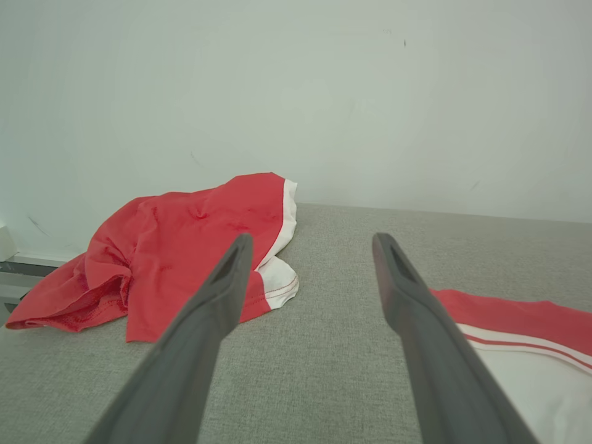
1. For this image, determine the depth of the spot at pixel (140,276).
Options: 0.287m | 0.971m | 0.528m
0.287m
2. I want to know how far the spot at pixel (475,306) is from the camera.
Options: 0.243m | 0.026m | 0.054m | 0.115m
0.243m
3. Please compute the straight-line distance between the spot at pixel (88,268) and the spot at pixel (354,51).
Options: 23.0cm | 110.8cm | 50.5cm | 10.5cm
50.5cm
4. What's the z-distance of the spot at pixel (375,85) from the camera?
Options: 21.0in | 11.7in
21.0in
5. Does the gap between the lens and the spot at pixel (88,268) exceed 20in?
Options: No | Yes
No
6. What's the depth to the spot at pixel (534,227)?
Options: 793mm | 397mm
397mm
